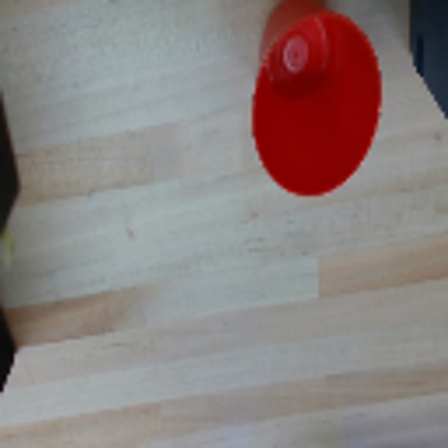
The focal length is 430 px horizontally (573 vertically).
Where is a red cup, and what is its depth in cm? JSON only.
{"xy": [316, 99], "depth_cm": 33.0}
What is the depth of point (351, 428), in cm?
46.0
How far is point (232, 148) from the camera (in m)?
0.350
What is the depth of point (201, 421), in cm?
45.2
